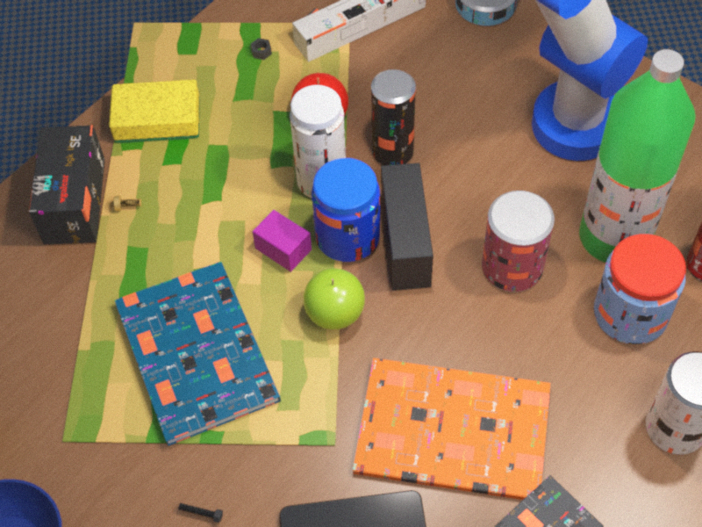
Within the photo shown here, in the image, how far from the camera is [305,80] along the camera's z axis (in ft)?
4.787

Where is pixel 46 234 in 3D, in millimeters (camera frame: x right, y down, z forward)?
(-369, -35, 1394)

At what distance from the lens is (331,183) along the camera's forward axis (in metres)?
1.311

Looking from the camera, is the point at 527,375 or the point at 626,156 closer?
the point at 626,156

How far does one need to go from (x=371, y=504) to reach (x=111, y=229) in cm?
48.2

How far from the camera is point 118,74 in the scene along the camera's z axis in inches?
97.40

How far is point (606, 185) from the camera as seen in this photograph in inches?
50.12

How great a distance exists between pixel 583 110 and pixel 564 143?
0.164 feet

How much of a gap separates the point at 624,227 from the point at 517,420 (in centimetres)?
25.4

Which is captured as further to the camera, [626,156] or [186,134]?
[186,134]

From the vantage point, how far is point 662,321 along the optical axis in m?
1.284

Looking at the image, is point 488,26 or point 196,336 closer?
point 196,336

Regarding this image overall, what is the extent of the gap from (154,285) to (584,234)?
1.697 feet

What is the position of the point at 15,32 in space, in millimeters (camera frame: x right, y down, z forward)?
(-745, -513, 2548)

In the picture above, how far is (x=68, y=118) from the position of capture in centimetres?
241.2

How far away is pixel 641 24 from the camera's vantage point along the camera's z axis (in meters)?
2.511

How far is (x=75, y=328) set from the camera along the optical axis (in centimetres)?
135.2
